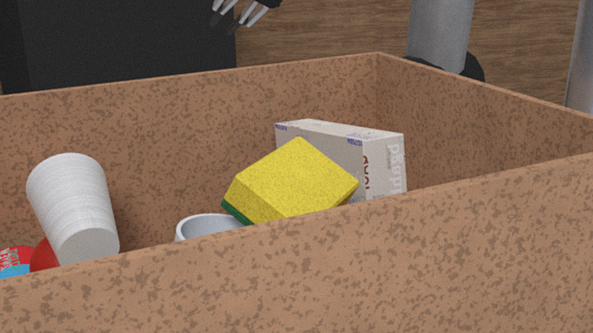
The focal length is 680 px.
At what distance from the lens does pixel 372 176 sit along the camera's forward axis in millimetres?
577

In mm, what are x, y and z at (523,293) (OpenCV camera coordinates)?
(156, 88, 470)

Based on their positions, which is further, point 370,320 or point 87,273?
point 370,320

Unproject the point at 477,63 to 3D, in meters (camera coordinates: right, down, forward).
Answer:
(0.248, -0.141, 0.938)

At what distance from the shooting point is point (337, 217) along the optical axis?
1.254 ft

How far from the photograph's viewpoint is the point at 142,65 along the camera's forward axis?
224.6 centimetres

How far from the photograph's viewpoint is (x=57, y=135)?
68.7 cm

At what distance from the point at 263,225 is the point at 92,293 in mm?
95

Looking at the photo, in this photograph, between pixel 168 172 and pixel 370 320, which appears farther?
pixel 168 172

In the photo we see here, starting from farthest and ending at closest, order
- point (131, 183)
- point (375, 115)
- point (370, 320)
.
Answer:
point (375, 115)
point (131, 183)
point (370, 320)

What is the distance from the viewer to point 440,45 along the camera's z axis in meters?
0.88

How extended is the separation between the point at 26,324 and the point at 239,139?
1.539ft

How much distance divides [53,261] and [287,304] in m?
0.27

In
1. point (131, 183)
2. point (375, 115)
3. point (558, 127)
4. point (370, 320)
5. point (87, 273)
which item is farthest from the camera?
point (375, 115)

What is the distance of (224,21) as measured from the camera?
93.05 inches

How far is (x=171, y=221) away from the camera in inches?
30.32

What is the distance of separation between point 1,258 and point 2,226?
1.93 inches

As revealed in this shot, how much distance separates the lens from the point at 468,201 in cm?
42.1

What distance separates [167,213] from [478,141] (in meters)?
0.34

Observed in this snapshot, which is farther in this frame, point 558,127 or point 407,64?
point 407,64

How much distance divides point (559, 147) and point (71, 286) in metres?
0.42

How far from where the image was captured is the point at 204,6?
7.571 feet

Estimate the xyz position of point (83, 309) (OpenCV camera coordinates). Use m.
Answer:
(-0.104, 0.070, 0.333)
